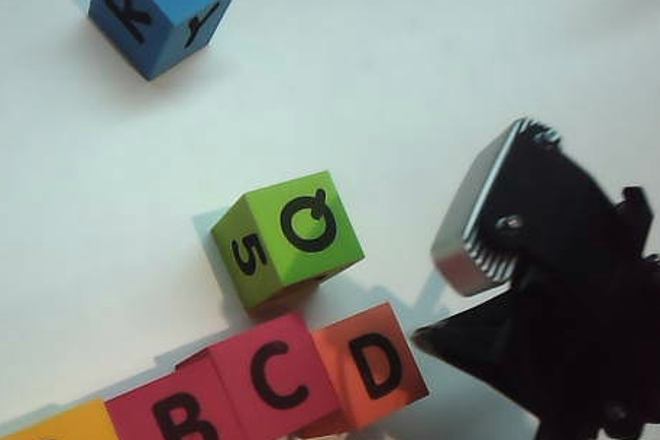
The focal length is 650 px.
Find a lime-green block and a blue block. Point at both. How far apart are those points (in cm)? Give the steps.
Lime-green block: at (288, 242), depth ≈ 31.8 cm
Blue block: at (162, 12), depth ≈ 32.2 cm
Difference in the image plane ≈ 12.8 cm
Depth difference = 32.2 - 31.8 = 0.4 cm
Distance = sqrt(difference in the image plane^2 + depth difference^2) = sqrt(12.8^2 + 0.4^2) = 12.8 cm
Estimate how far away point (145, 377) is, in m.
0.325
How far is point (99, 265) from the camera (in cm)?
33.0
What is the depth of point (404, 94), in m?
0.441
